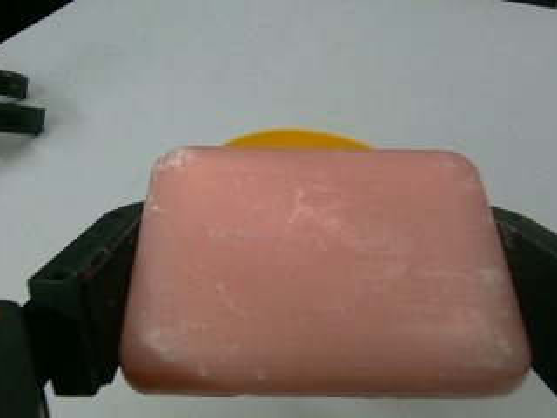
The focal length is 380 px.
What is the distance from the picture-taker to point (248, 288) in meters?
0.07

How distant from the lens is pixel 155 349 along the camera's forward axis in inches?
2.51

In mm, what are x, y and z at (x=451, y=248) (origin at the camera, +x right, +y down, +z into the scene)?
(33, 8, 73)

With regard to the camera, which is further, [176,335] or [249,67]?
[249,67]

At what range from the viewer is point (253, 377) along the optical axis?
63mm

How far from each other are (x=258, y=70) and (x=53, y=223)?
0.21 meters

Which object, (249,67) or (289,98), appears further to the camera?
(249,67)

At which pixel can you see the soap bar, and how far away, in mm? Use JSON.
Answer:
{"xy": [319, 269], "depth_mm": 70}

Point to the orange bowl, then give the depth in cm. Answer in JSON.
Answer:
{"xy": [293, 138], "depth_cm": 20.7}

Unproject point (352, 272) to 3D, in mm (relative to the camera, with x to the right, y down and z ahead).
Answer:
(14, 12, 70)

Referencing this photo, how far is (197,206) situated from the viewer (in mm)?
77

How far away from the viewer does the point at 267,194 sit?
7.8cm

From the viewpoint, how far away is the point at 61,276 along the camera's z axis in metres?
0.07

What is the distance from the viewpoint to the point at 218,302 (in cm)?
6.7

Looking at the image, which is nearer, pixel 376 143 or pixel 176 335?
pixel 176 335

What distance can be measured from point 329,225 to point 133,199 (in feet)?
0.75

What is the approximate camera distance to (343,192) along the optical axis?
0.08 metres

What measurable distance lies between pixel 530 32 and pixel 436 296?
0.35 meters
